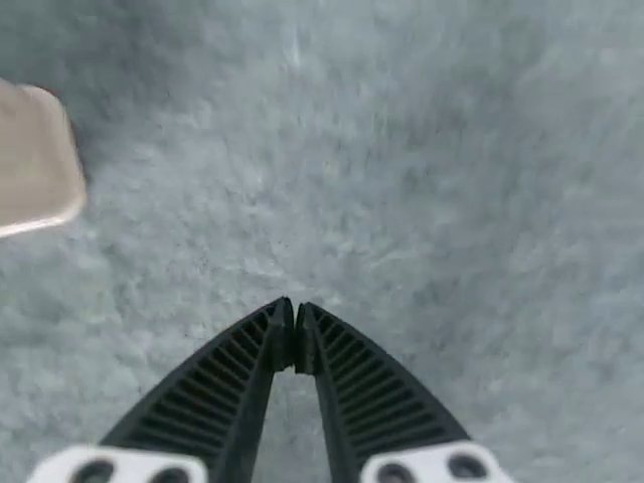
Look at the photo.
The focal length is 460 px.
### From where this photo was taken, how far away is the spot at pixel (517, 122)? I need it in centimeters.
25.3 centimeters.

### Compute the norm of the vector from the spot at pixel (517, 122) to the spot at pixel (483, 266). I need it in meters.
0.082 meters.

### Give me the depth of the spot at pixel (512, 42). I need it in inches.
9.8 inches.

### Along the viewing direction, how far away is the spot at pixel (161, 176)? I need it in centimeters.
24.0 centimeters.

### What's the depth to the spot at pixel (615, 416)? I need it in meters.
0.276 meters.

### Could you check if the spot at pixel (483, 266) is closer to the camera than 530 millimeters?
Yes.

